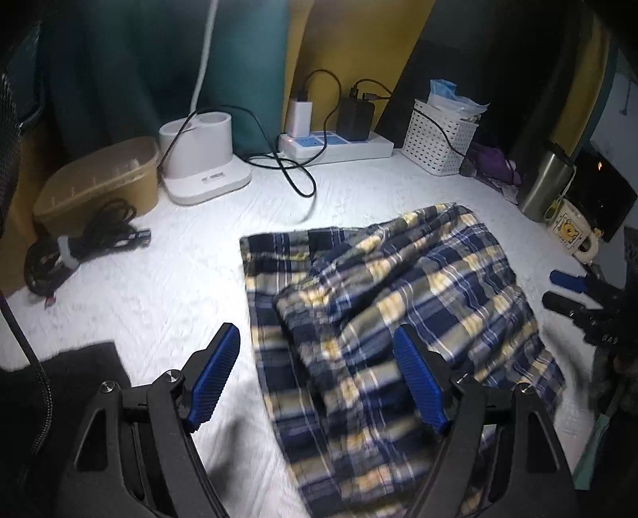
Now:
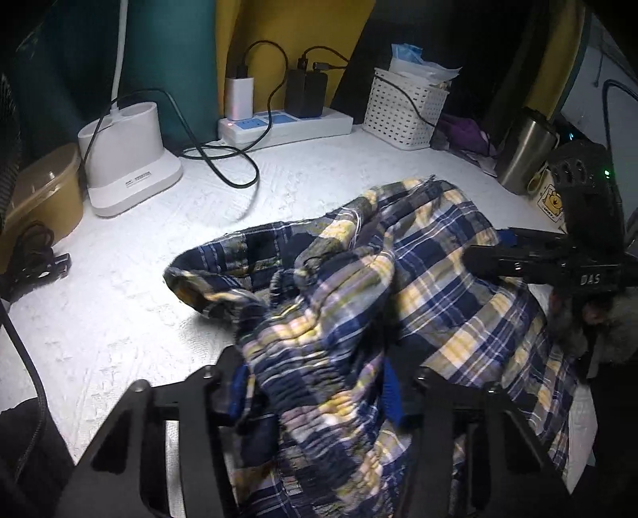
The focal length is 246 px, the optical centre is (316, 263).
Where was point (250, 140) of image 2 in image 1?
[308, 156]
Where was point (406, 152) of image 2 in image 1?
[437, 177]
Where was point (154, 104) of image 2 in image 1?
[228, 116]
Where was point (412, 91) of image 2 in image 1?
[445, 124]
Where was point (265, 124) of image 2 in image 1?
[321, 144]
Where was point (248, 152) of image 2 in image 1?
[306, 167]
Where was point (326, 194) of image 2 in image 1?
[369, 209]
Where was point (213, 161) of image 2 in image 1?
[277, 171]
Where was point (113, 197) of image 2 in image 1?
[190, 189]
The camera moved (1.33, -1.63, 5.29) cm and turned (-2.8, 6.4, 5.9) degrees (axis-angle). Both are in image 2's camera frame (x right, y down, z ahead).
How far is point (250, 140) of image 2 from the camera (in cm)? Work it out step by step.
Same point in image 1: (308, 156)
Lens distortion: too large to triangulate
Estimated depth ≈ 24.8 cm
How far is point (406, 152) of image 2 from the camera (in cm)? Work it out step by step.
Same point in image 1: (437, 177)
Lens distortion: too large to triangulate
Estimated depth ≈ 33.1 cm
